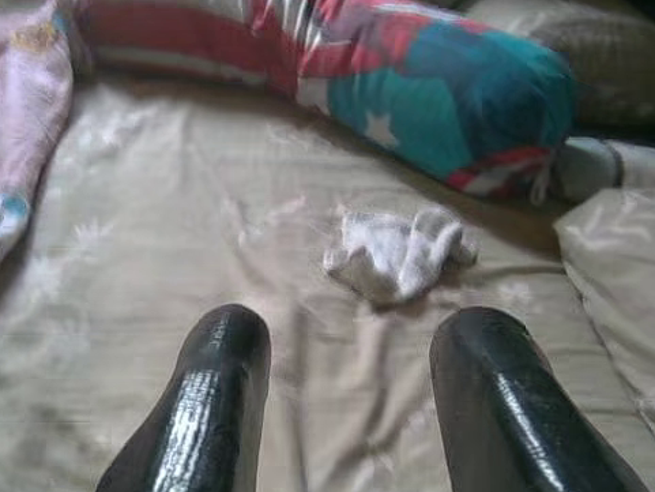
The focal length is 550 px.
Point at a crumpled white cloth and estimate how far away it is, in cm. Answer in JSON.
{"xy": [402, 252], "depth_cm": 64.8}
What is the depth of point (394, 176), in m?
0.784
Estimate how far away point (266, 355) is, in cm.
9.8
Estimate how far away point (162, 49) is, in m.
0.887
